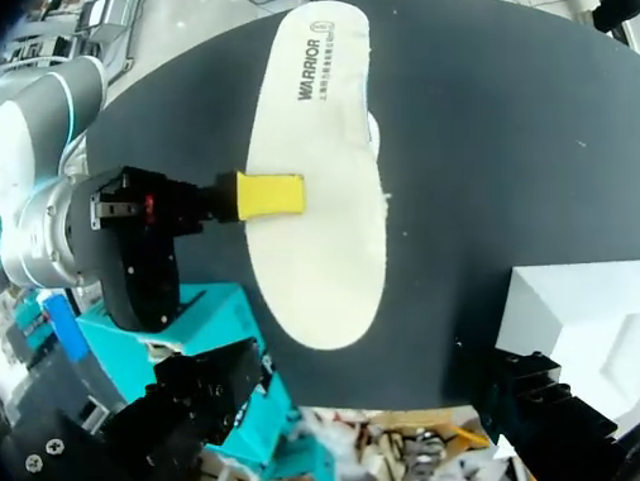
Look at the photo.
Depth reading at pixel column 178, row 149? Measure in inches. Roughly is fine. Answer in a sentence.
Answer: I'd estimate 14 in.
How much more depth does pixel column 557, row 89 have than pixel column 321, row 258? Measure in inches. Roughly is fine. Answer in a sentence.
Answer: I'd say 2 in.
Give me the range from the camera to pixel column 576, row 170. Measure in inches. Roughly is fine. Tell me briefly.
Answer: Looks like 9 in.
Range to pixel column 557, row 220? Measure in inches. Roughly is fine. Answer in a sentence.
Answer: I'd estimate 10 in.
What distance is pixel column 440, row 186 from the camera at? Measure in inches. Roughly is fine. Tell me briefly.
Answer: Approximately 11 in.
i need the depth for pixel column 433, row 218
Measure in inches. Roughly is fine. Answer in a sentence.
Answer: It's roughly 12 in from the lens.
